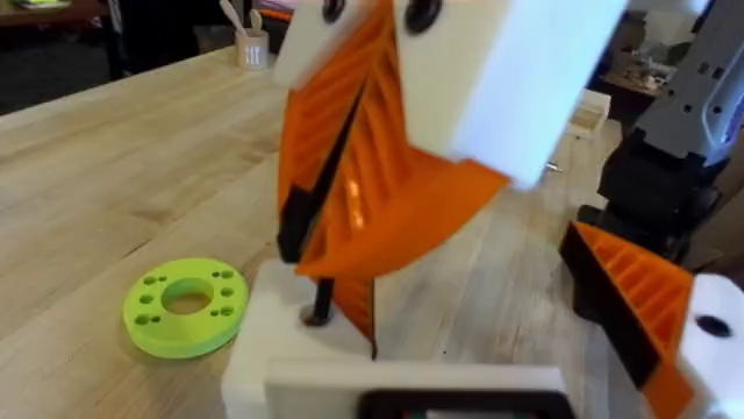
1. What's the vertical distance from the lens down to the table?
Roughly 278 mm.
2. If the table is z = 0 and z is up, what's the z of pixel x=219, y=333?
Roughly 19 mm.
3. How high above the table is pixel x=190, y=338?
Roughly 20 mm.
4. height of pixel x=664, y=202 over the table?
Roughly 96 mm.
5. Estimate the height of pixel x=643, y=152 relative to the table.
Roughly 123 mm.
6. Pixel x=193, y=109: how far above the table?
Roughly 0 mm.
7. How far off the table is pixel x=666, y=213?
Roughly 88 mm.
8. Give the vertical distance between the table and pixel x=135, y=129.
Roughly 0 mm.
